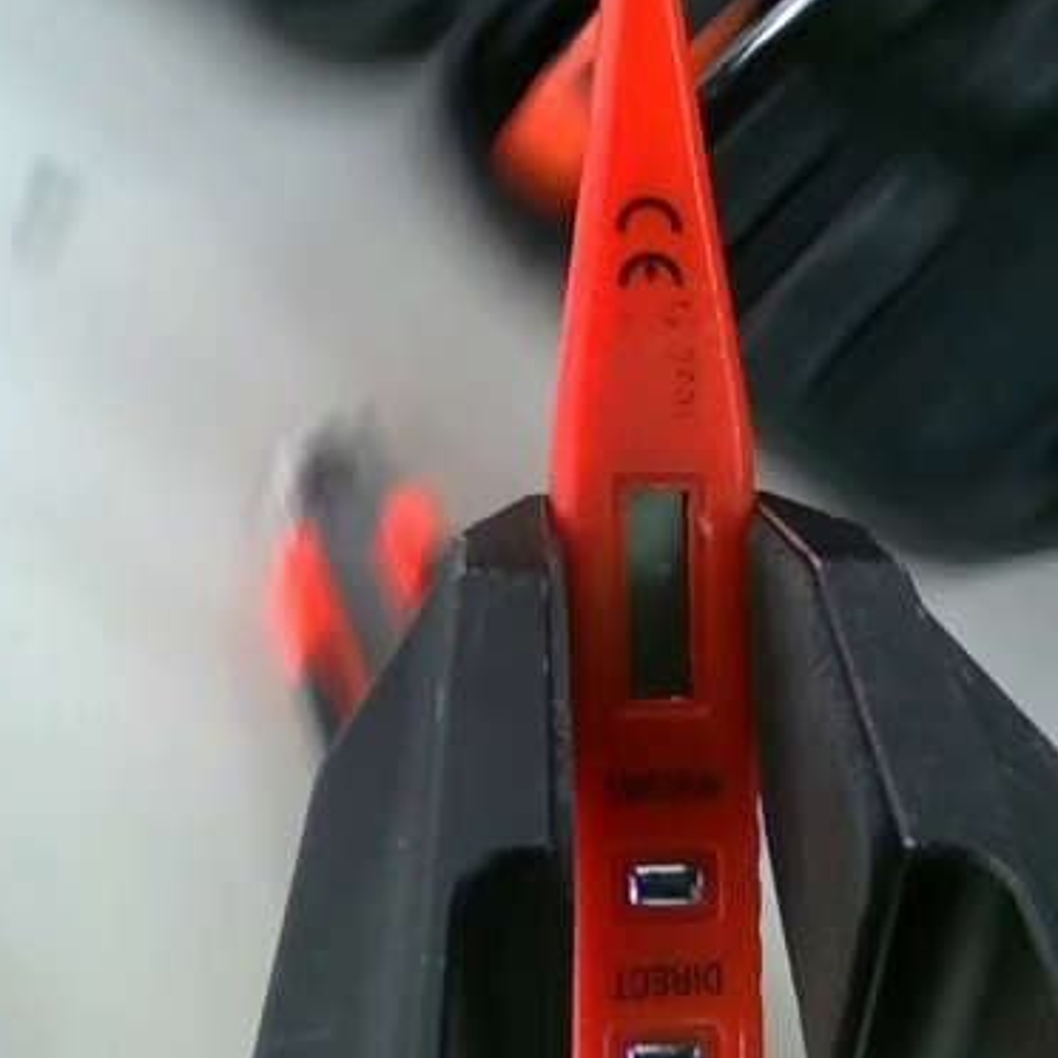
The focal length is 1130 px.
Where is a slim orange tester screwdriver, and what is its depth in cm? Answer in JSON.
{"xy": [649, 445], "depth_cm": 8.9}
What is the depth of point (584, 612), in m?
0.089
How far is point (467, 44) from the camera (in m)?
0.204
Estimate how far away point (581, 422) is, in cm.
9.1
